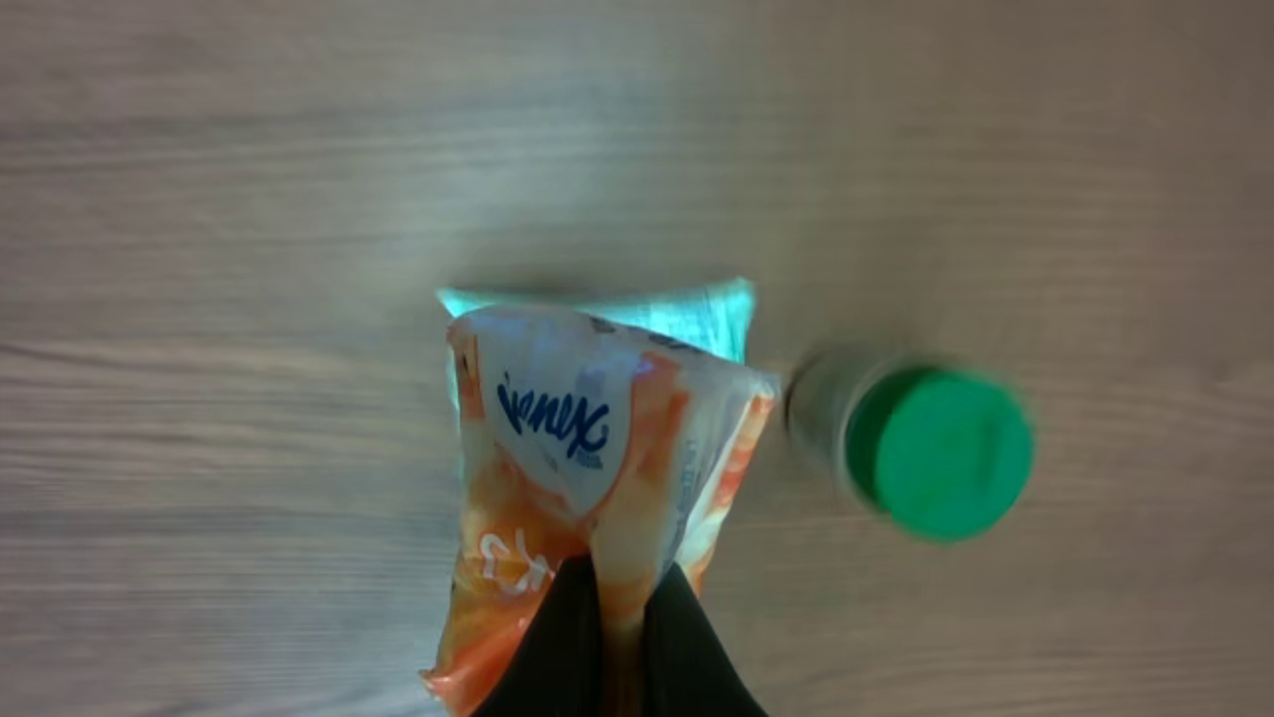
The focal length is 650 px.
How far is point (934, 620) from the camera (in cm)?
34.8
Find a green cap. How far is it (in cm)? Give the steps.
Pixel: (940, 445)
Opposite edges: (856, 408), (1020, 490)
Apparent span = sqrt((1020 - 856)**2 + (490 - 408)**2) = 183 px
Real span ~ 6.8 cm
Distance = focal length * real span / apparent span = 650 * 6.8 / 183 = 24.2 cm
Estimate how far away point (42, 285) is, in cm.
25.5
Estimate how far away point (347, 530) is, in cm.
29.0
